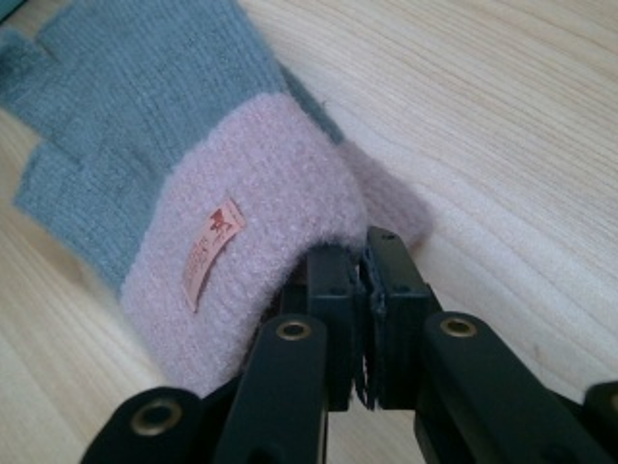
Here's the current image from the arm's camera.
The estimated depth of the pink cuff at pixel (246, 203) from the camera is 0.119 meters.
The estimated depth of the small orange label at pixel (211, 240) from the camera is 0.133 meters.
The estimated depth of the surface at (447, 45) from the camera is 0.192 meters.
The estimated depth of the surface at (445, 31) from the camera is 0.194 meters.
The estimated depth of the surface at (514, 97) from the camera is 0.179 meters.
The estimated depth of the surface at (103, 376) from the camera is 0.168 meters.
